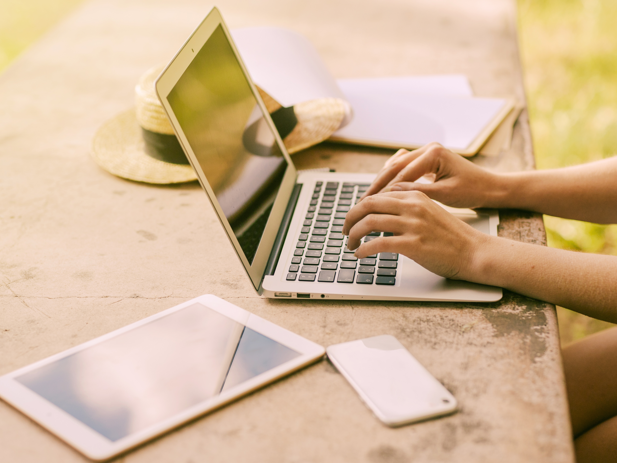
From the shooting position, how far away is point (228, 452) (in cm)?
59

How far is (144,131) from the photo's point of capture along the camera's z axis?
3.84ft

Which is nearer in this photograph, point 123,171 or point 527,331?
point 527,331

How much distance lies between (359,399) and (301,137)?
0.69 m

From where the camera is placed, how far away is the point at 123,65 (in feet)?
5.54

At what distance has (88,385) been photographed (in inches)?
25.6

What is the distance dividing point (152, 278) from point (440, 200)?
0.48 m

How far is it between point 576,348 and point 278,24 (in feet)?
4.51

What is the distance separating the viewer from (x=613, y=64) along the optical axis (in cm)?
301

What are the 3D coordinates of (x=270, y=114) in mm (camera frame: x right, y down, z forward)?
(-78, -239, 1185)

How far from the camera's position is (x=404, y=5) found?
2.08 m

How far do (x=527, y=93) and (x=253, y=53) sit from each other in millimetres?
1851

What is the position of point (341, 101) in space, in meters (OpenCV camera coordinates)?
(0.07, -0.28, 1.26)

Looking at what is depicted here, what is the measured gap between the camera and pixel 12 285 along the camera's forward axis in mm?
864

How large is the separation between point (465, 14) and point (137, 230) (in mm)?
1466

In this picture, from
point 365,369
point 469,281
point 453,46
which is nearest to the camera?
point 365,369

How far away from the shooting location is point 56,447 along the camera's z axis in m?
0.59

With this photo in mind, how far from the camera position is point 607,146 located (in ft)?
7.77

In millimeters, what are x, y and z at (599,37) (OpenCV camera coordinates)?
(1568, -1049, 3229)

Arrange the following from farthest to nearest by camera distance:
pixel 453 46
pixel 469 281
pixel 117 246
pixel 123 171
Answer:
pixel 453 46, pixel 123 171, pixel 117 246, pixel 469 281

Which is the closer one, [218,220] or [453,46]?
[218,220]

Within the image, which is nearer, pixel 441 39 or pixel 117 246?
pixel 117 246

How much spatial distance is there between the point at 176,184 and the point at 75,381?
56cm
